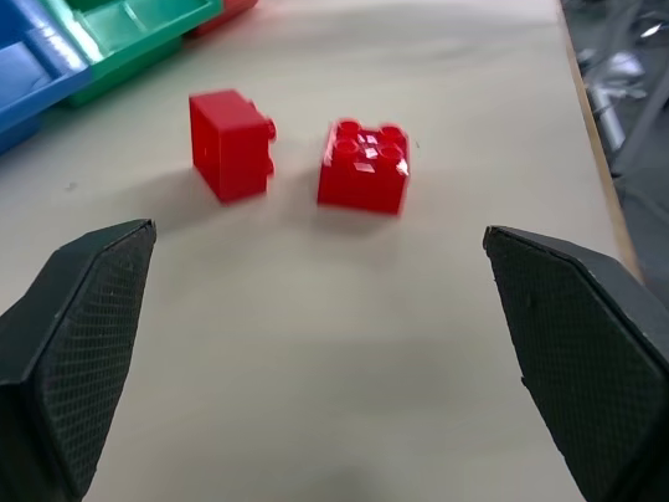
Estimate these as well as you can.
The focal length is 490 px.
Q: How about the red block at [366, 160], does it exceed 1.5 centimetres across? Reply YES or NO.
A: YES.
